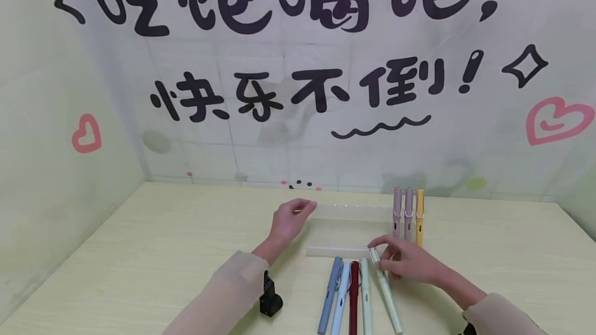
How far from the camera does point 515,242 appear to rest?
1.863 ft

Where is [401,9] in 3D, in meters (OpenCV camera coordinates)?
(0.164, -0.278, 0.436)

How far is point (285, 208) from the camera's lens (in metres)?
0.542

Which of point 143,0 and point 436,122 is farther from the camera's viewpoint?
point 436,122

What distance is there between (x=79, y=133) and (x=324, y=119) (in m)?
0.444

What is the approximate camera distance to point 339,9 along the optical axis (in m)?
0.453

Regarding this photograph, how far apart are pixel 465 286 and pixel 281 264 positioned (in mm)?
304

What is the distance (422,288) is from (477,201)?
33.7 centimetres

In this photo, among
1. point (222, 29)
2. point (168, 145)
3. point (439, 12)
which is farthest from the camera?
point (168, 145)

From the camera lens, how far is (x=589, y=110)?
1.670 feet

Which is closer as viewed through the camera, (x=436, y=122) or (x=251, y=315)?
(x=251, y=315)

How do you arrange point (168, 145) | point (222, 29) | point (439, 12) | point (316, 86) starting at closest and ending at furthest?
point (439, 12) → point (222, 29) → point (316, 86) → point (168, 145)

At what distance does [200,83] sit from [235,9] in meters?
0.168

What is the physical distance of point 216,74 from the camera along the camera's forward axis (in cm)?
54.6

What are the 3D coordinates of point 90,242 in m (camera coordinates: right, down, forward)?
(-0.392, 0.156, 0.599)

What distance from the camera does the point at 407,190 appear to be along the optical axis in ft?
1.769

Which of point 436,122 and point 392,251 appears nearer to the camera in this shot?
point 392,251

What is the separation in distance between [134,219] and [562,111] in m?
0.892

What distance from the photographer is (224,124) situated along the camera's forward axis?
62.0 cm

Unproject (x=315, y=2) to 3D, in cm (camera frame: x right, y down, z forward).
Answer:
(2.9, -29.5, 45.3)

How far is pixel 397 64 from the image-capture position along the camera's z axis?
19.66 inches

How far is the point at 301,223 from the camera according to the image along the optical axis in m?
0.523

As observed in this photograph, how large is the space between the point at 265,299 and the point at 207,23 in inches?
19.22
